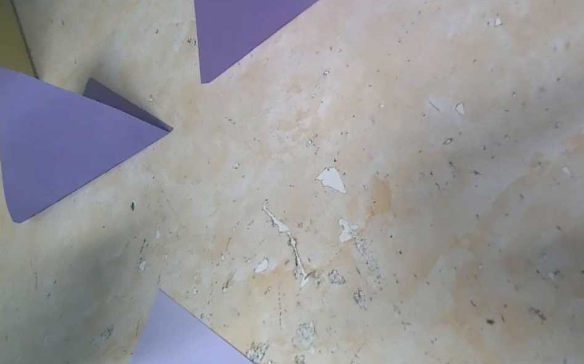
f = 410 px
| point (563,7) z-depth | 7 in |
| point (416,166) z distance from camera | 8 in |
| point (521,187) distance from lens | 7 in |
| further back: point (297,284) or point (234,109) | point (234,109) |
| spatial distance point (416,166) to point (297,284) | 4 in |
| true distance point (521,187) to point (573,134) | 1 in |
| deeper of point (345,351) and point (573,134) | point (345,351) |
